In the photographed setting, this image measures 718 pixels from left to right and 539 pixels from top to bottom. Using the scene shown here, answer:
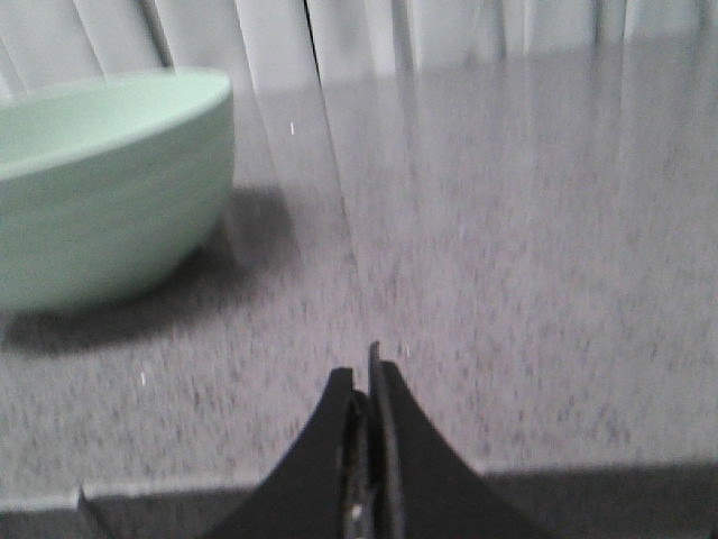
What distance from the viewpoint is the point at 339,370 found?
0.366ft

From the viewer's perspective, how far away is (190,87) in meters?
0.35

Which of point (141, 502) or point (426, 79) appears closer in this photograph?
point (141, 502)

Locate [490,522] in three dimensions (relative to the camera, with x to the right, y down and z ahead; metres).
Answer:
(0.015, 0.030, 0.063)

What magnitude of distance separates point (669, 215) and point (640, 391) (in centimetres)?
14.1

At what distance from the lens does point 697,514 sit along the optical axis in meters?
0.17

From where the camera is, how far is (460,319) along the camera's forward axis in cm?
24.7

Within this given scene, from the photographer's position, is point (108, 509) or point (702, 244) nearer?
point (108, 509)

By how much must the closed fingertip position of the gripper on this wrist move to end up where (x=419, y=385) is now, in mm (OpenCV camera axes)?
(22, 18, 98)

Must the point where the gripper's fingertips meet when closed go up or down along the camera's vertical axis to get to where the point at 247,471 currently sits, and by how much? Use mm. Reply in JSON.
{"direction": "down", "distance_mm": 42}

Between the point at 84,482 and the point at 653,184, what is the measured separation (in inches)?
12.90

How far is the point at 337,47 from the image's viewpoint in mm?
718

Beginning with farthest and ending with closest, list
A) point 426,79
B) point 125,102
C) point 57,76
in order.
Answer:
point 57,76, point 426,79, point 125,102

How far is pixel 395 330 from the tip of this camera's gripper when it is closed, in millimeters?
131

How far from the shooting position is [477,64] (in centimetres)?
69.1

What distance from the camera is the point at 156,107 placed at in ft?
1.23

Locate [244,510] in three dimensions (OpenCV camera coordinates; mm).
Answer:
(-14, 31, 67)

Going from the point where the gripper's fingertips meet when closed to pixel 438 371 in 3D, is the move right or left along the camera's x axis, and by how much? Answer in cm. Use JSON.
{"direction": "right", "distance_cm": 3.0}

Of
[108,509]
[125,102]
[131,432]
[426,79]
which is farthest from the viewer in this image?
[426,79]

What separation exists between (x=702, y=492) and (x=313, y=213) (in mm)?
260

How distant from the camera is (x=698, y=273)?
0.25 metres

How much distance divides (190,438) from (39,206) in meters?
0.11

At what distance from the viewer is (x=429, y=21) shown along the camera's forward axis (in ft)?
2.27

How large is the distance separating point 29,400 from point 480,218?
0.25 metres

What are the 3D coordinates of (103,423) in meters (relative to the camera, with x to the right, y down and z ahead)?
(-0.100, 0.067, 0.222)

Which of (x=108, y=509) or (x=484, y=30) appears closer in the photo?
(x=108, y=509)

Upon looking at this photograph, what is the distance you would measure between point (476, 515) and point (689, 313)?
0.670ft
